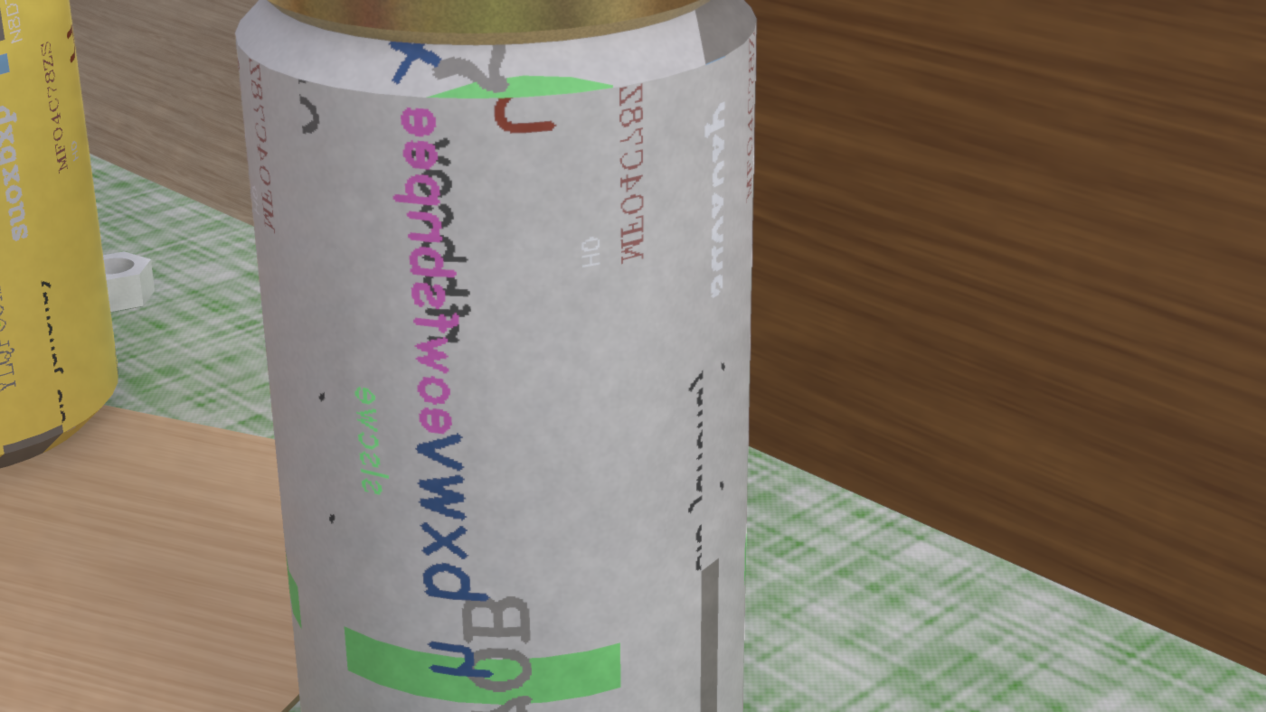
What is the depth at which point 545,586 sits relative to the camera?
25.6cm

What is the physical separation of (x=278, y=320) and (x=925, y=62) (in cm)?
46.4

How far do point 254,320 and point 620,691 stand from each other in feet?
0.713

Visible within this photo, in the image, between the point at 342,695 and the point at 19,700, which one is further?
the point at 19,700

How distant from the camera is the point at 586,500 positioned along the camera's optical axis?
0.826 ft

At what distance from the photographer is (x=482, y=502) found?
9.83 inches

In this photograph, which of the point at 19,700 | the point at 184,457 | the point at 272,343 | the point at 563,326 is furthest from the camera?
the point at 184,457

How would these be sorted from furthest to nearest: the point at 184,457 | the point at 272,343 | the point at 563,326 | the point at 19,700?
the point at 184,457 → the point at 19,700 → the point at 272,343 → the point at 563,326

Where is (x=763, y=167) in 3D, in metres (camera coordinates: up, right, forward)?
(0.073, 0.051, 0.758)

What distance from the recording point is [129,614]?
1.118ft

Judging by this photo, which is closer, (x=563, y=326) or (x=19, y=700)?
(x=563, y=326)

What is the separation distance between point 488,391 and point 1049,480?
1.612ft

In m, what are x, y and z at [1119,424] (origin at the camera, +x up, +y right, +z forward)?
(-0.024, 0.168, 0.672)

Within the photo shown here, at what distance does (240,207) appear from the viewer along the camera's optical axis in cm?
245.6

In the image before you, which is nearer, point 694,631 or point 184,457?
point 694,631

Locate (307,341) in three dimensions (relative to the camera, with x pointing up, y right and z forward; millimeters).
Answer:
(2, -42, 252)

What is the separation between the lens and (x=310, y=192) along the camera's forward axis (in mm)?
240

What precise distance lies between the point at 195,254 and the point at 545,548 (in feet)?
0.876

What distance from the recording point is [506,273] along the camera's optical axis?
236 mm

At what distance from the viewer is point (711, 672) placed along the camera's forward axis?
279 millimetres

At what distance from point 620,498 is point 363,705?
5.0 cm

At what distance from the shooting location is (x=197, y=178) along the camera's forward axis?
255.4 cm

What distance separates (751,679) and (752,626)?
16 millimetres
